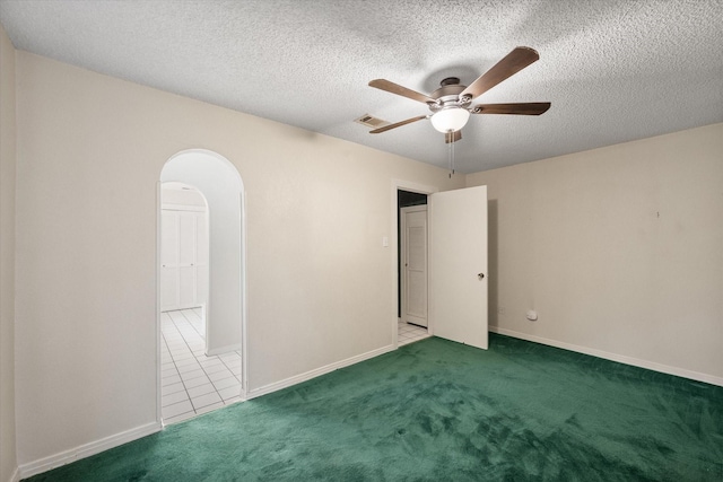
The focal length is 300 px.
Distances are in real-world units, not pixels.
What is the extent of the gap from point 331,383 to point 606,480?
1969mm

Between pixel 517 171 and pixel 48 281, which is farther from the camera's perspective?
pixel 517 171

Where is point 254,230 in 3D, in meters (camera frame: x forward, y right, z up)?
(2.57, -0.91, 0.09)

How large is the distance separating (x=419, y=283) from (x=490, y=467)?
119 inches

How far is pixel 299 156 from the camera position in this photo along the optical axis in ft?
9.37

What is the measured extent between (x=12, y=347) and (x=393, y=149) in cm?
335

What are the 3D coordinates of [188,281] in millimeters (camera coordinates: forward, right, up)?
(6141, -3519, -825)

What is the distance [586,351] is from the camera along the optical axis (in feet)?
11.5

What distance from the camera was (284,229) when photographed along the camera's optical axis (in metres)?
2.76

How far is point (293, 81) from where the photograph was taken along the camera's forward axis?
2014 mm

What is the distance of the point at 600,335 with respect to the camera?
3424mm

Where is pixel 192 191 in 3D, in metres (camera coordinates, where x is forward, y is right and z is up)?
(6.14, -3.43, 1.01)

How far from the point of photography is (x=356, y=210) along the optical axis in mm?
3322

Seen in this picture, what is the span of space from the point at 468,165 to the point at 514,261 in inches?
57.9

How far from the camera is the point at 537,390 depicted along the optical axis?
2.66m

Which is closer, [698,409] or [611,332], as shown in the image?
[698,409]

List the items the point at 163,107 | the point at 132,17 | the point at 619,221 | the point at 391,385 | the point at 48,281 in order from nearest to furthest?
the point at 132,17 < the point at 48,281 < the point at 163,107 < the point at 391,385 < the point at 619,221

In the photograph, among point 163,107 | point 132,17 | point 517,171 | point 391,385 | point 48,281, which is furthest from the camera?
point 517,171

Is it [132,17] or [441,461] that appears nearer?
[132,17]

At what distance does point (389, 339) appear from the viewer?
142 inches

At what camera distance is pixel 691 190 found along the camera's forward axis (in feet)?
9.46

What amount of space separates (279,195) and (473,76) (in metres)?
1.78

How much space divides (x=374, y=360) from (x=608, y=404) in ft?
6.70
